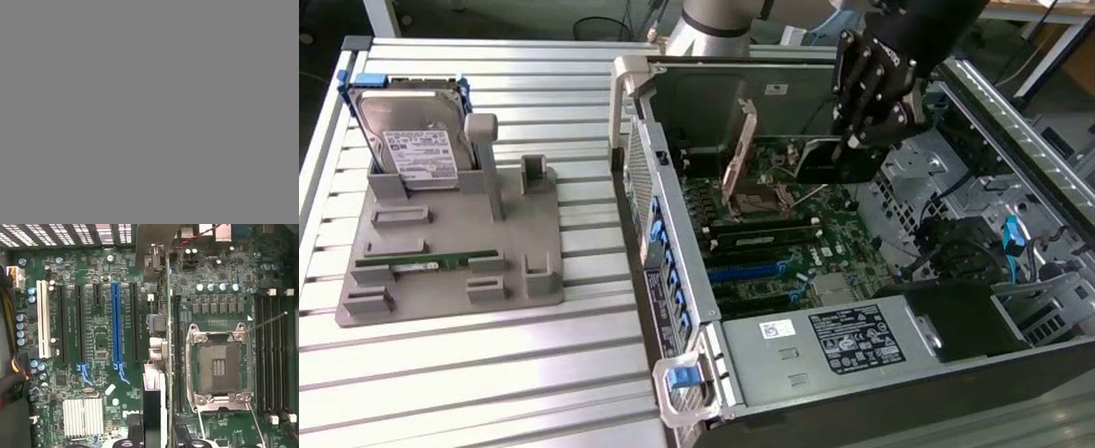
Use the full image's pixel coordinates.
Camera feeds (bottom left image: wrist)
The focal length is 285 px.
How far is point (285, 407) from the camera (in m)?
0.325
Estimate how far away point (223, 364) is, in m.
0.326
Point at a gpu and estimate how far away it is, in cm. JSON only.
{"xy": [156, 412], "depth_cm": 13.6}
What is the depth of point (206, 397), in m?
0.325
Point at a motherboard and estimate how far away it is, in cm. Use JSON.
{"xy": [92, 339], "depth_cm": 32.3}
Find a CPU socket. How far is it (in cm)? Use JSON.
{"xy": [219, 368], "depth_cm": 32.6}
